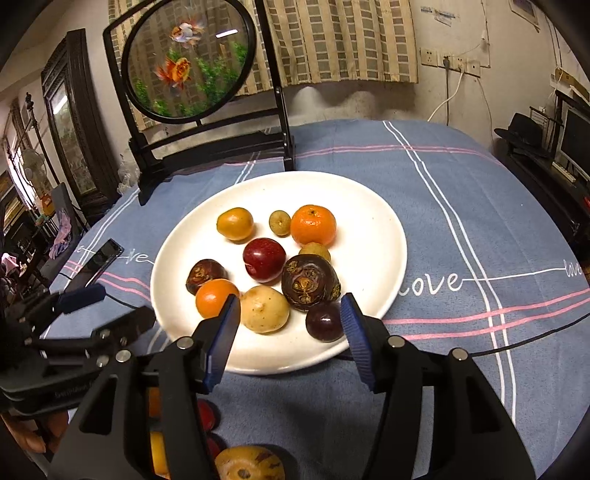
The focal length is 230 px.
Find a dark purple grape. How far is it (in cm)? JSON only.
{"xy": [325, 321], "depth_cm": 14.2}
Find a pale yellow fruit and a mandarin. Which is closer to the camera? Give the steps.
Pale yellow fruit: at (264, 309), depth ≈ 15.2 cm
Mandarin: at (313, 225), depth ≈ 20.8 cm
Comparison: 15.2 < 20.8
Closer to the camera: pale yellow fruit
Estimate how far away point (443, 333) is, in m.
0.139
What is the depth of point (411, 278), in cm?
18.4
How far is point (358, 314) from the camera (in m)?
0.096
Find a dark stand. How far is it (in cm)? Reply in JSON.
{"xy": [188, 59], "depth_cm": 29.0}
